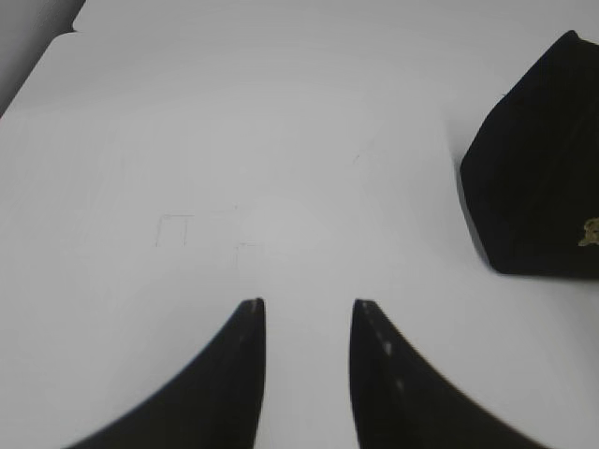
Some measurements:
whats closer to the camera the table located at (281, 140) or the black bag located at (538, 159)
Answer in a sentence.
Looking at the table located at (281, 140) and the black bag located at (538, 159), the camera sits closer to the black bag.
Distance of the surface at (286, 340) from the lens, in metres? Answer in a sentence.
The photo places the surface at (286, 340) at a depth of 0.327 m.
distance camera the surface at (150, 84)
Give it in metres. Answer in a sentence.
From the lens, the surface at (150, 84) is about 0.518 m away.
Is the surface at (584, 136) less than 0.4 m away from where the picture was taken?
yep
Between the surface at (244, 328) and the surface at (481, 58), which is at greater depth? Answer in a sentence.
In this photo, of the surface at (244, 328) and the surface at (481, 58), the more distant one is the surface at (481, 58).
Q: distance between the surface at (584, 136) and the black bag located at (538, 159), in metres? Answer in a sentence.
From the surface at (584, 136) to the black bag located at (538, 159) it is 0.039 m.
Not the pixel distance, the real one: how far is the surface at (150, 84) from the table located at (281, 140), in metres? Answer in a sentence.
In the real scene, the surface at (150, 84) and the table located at (281, 140) are separated by 0.172 m, point to point.
